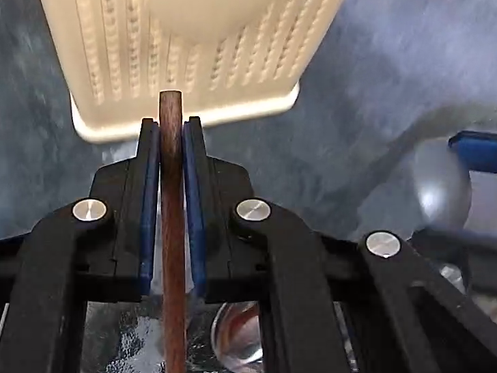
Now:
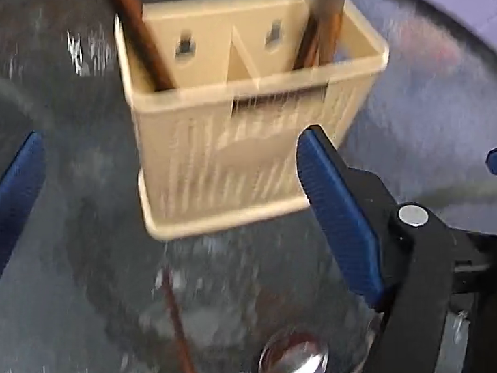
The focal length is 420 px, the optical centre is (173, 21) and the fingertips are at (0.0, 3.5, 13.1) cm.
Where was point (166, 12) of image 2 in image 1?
out of view
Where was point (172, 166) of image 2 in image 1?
[85, 13]
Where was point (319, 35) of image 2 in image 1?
out of view
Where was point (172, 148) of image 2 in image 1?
out of view
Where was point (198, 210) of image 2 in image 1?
[137, 100]
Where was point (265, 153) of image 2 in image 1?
[227, 14]
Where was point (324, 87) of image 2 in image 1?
out of view
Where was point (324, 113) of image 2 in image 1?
out of view
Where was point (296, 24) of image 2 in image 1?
out of view
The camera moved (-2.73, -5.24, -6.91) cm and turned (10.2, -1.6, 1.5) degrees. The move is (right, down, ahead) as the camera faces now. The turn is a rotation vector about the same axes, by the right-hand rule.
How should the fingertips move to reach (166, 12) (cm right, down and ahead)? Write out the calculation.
Match in image 1: out of view, so can't triangulate
Depth by eye ≈ 24.5 cm
Right of the camera = (x − centre x) × depth ÷ focal length = (166 − 173) × 24.5 ÷ 420 = -0.4 cm
Down from the camera = (y − centre y) × depth ÷ focal length = (12 − 21) × 24.5 ÷ 420 = -0.5 cm
From the fingertips = (right, down, depth) − fingertips = (-0.4, -0.5, 24.5) − (0.0, 3.5, 13.1) = (-0.4, -4.0, 11.4) cm
Would closing now pinch that exact spot? no
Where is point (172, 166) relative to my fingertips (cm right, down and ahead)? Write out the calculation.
Match in image 1: (85, 13)
Lens distortion: small
Corrected for the turn = (85, 13) rotated by (-10.2, 1.6, -1.5) degrees = (97, 90)
Disparity in y = 90 − 166 = -76 px
Pixels from centre = 90 − 21 = 69 px
Depth = (focal length × move down − pixels from centre × move ahead) ÷ disparity = (420 × (-5.24) − 69 × (-6.91)) ÷ (-76) = (-2200.8 − (-476.79)) ÷ (-76) = -1724.01 ÷ (-76) = 22.7 cm
Right of the camera ≈ 0.0 cm
Down from the camera ≈ 8.2 cm
From the fingertips = (right, down, depth) − fingertips = (0.0, 8.2, 22.7) − (0.0, 3.5, 13.1) = (0.0, 4.7, 9.6) cm
Would closing now pinch that exact spot? no
